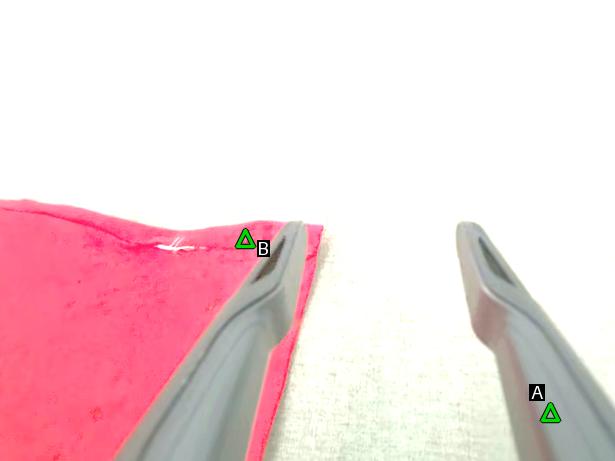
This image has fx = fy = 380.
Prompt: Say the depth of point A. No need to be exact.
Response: 6 cm

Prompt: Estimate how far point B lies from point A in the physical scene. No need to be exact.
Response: 19 cm

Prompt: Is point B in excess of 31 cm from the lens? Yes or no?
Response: no

